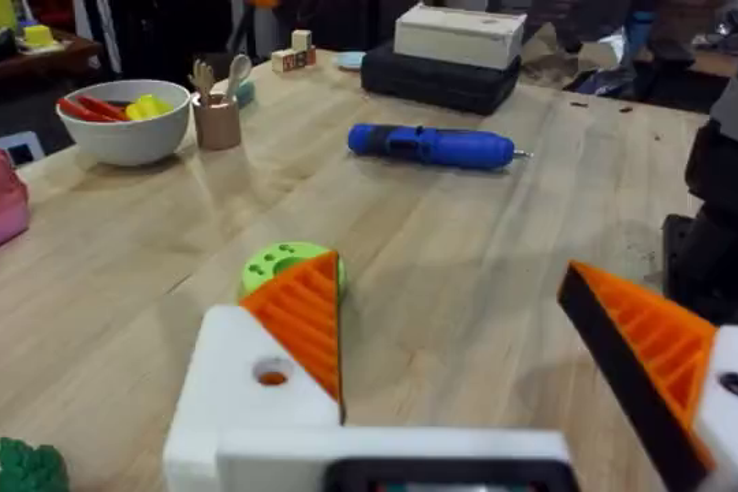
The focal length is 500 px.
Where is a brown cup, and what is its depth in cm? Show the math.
Location: (217, 116)
Opposite edges: (213, 93), (220, 150)
Size in pixels = √((220 − 213)² + (150 − 93)²) = 57 px
Physical size ≈ 7.2 cm
Depth = focal length × physical size / size in pixels = 500 × 7.2 / 57 = 63.2 cm
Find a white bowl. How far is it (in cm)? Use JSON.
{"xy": [126, 142], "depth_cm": 56.3}
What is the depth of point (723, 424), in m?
0.15
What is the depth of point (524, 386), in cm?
35.7
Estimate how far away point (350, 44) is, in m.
1.70
